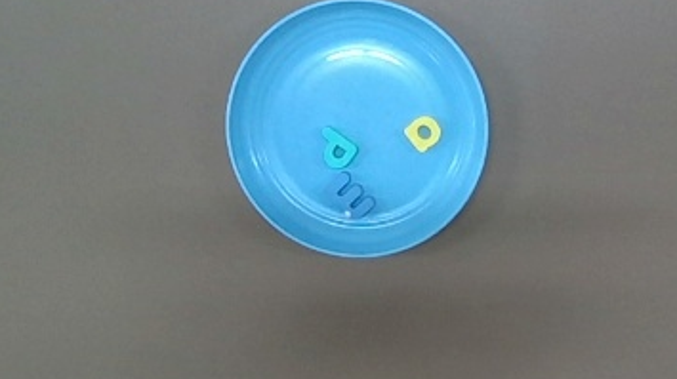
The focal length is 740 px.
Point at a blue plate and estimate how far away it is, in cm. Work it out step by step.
Position in the image: (355, 109)
Opposite edges: (227, 127), (487, 127)
Size in the image = 487 - 227 = 260 px
Actual size: about 19.5 cm
Distance from the camera = focal length * actual size / size in the image = 740 * 19.5 / 260 = 55.5 cm
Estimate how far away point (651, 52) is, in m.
0.575
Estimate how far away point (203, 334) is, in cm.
60.7
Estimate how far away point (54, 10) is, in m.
0.560
